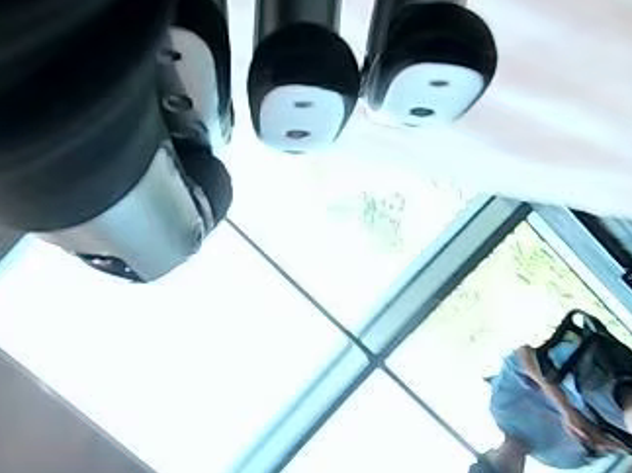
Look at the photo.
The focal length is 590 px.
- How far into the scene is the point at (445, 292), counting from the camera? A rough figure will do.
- 2.3 m or so.
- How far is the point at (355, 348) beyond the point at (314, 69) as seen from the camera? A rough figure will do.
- About 2.1 m further away.
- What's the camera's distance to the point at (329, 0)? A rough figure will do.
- The point at (329, 0) sits about 0.1 m away.
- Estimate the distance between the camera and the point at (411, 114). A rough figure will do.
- I'd say 0.1 m.
